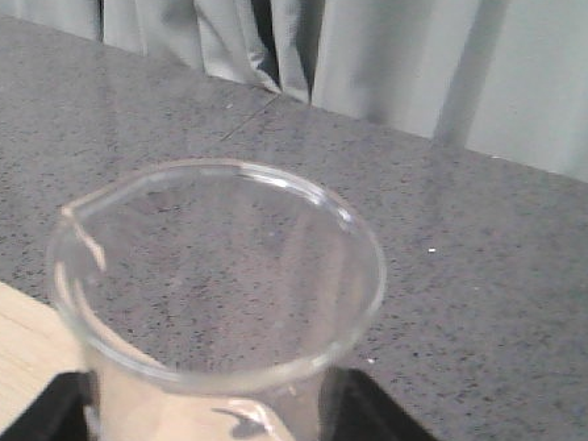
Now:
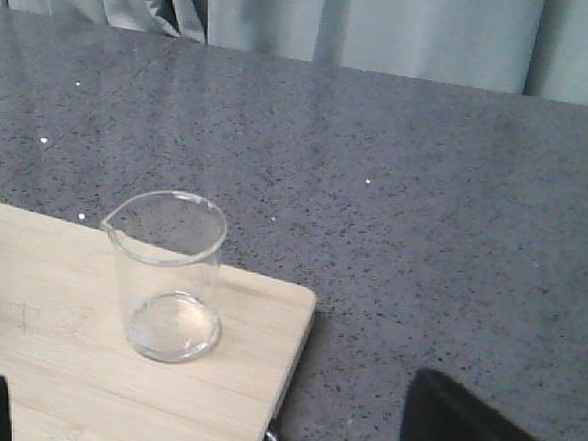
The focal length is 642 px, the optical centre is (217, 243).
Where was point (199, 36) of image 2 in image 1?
[302, 95]
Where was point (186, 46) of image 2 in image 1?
[286, 106]
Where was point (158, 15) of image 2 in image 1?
[260, 68]
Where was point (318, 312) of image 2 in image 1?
out of view
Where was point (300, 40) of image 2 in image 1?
[421, 112]
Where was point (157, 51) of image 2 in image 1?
[253, 110]
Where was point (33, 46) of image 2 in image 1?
[120, 91]
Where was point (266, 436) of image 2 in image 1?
out of view
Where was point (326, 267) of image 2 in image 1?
out of view
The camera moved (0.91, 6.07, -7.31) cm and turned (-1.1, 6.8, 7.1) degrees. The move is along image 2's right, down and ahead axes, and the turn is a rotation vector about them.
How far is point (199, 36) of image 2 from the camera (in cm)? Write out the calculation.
Match in image 1: (302, 95)
Lens distortion: small
With the camera's turn undone = (302, 95) rotated by (1.1, -6.8, -7.1) degrees = (206, 78)
Shift in y = 78 − 36 = 42 px
Pixels from centre = 78 − 243 = -165 px
Depth = (focal length × move down − pixels from centre × move ahead) / shift = (642 × 6.07 − (-165) × (-7.31)) / 42 = (3896.94 − 1206.15) / 42 = 2690.79 / 42 = 64.1 cm
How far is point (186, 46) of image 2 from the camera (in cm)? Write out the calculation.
Match in image 1: (286, 106)
Lens distortion: small
With the camera's turn undone = (286, 106) rotated by (1.1, -6.8, -7.1) degrees = (192, 91)
Shift in y = 91 − 46 = 45 px
Pixels from centre = 91 − 243 = -152 px
Depth = (focal length × move down − pixels from centre × move ahead) / shift = (642 × 6.07 − (-152) × (-7.31)) / 45 = (3896.94 − 1111.12) / 45 = 2785.82 / 45 = 61.9 cm
